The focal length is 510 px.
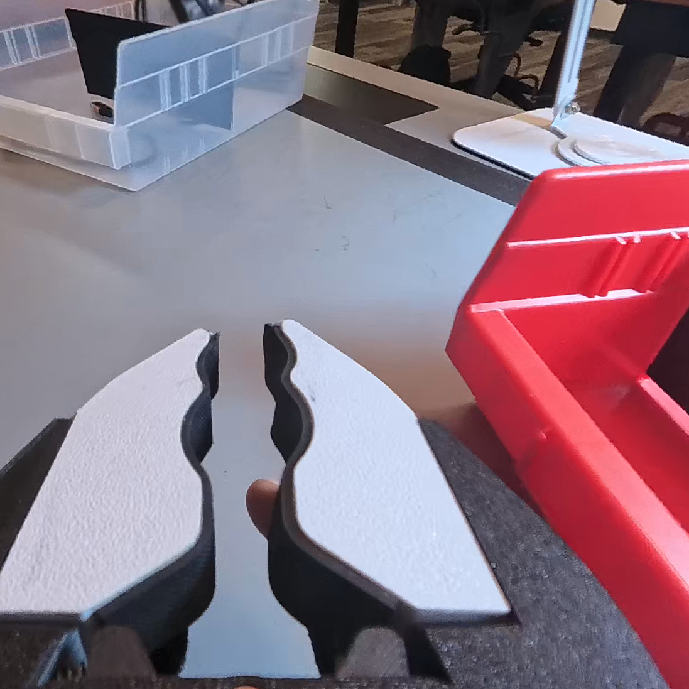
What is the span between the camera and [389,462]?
8.7 cm

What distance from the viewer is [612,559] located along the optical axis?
156 mm

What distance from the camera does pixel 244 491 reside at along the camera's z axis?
0.20 m

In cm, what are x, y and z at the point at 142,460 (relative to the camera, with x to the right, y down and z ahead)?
(-3.5, 2.0, 7.9)

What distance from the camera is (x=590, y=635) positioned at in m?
0.07

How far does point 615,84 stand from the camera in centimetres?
183.5

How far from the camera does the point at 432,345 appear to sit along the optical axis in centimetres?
27.8

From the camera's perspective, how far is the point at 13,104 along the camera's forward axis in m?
0.35

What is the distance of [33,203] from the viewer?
34.2 cm

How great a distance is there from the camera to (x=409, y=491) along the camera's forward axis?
0.271 feet
